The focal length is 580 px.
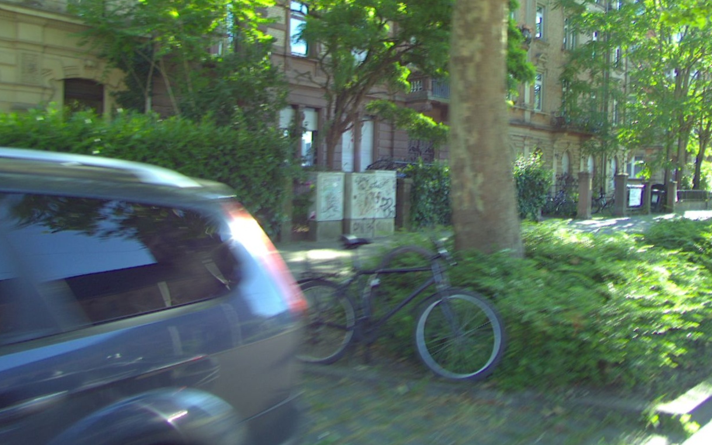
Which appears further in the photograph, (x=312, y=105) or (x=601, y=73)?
(x=601, y=73)

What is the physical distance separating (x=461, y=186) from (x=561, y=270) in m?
1.15

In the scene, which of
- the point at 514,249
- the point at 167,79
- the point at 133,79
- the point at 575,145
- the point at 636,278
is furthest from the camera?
the point at 575,145

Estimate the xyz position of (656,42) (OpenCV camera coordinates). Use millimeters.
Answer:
(14346, -8361, 29378)

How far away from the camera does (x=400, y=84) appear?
1496 cm

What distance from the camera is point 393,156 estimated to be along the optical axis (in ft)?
65.9

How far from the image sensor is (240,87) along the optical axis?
11.5 m

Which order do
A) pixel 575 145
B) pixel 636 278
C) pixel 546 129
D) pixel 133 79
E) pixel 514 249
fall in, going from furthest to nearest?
pixel 575 145 > pixel 546 129 > pixel 133 79 > pixel 514 249 > pixel 636 278

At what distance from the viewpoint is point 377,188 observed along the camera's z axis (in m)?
13.2

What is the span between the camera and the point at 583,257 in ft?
19.0

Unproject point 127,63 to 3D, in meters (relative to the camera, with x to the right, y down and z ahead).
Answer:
(-6.09, -4.07, 14.69)

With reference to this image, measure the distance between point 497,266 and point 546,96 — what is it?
3033 centimetres

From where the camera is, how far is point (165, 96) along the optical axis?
15.8 metres

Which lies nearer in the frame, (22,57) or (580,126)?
(22,57)

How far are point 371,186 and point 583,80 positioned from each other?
22365 mm

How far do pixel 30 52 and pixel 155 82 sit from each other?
3.32m

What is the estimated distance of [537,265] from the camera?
20.4ft

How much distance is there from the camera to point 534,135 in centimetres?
3237

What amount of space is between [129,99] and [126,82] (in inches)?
17.5

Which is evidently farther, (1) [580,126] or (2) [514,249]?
(1) [580,126]

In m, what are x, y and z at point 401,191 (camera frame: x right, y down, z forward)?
(1.09, -0.76, 14.60)

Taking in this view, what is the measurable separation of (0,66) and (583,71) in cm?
3297

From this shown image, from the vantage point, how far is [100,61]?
1445 cm
